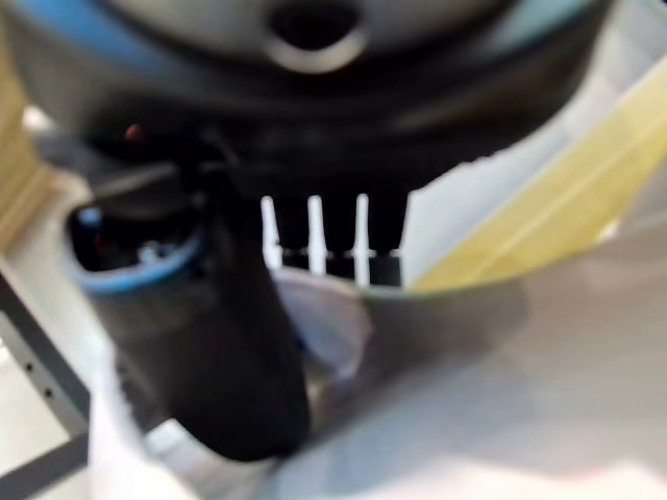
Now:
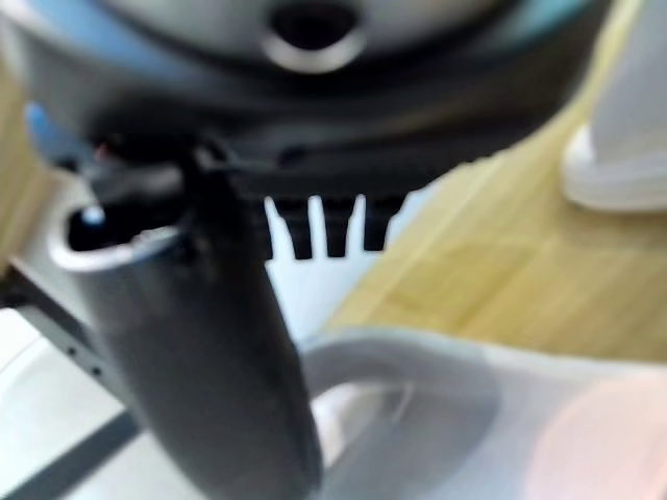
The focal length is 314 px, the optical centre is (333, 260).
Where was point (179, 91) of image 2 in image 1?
on the gripper
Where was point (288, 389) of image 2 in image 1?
on the gripper
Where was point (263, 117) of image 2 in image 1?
on the gripper
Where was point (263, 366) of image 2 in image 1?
on the gripper
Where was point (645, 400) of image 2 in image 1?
out of view
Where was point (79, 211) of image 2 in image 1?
on the gripper
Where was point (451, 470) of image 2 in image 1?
out of view
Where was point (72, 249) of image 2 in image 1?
on the gripper
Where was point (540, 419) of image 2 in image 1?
out of view
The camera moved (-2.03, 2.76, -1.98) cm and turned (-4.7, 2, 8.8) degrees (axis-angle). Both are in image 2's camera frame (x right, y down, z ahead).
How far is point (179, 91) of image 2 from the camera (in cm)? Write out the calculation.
In image 1: it moves with the camera, so can't triangulate
Estimated depth ≈ 4.2 cm
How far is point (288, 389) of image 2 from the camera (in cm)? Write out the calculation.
In image 1: it moves with the camera, so can't triangulate
Estimated depth ≈ 7.0 cm
